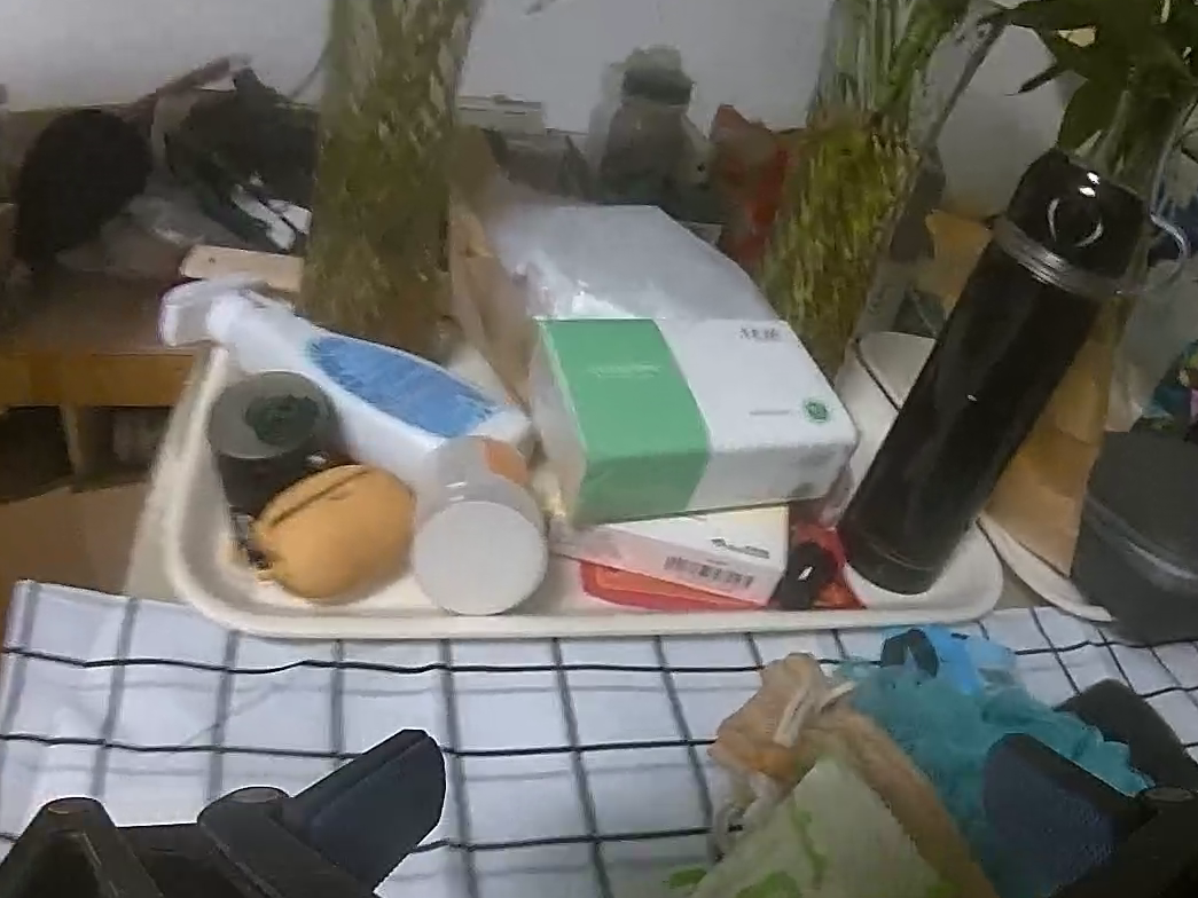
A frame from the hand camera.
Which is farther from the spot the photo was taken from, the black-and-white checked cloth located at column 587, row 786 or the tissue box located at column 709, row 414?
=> Probably the tissue box.
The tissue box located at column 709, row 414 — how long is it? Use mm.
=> Somewhere around 139 mm.
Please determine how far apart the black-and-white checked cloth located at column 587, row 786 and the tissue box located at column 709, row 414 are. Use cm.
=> Looks like 16.5 cm.
